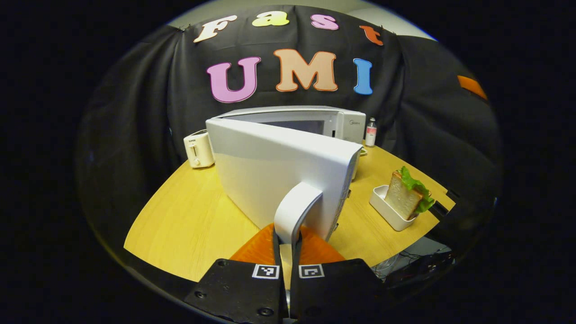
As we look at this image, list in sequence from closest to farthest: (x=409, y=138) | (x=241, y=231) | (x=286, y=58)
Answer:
(x=241, y=231)
(x=286, y=58)
(x=409, y=138)

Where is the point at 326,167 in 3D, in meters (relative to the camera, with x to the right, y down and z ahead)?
(0.026, 0.003, 0.097)

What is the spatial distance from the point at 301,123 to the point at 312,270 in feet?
1.145

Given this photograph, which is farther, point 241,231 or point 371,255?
point 241,231

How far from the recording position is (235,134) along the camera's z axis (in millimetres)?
180

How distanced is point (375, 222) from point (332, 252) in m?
0.259

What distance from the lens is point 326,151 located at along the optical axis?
96mm

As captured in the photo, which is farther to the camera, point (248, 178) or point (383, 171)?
point (383, 171)

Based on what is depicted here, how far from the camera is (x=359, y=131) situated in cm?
35.5

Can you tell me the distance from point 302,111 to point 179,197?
45.8cm

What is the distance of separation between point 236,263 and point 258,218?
0.172m

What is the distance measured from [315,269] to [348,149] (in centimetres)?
9.1

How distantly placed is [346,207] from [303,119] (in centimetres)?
27.3

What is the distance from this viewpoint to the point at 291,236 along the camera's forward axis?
0.100 metres

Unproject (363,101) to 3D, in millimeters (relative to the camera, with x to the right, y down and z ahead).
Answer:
(473, -443, 736)

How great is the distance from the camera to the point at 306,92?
0.678m

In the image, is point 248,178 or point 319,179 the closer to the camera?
point 319,179

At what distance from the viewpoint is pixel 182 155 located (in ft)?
2.255

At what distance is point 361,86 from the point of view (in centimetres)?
68.2

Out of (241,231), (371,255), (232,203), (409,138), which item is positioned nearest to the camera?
(371,255)

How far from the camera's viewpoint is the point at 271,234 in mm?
111

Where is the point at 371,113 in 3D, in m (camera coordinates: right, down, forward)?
(0.537, -0.374, 0.766)

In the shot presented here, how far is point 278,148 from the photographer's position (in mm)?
126
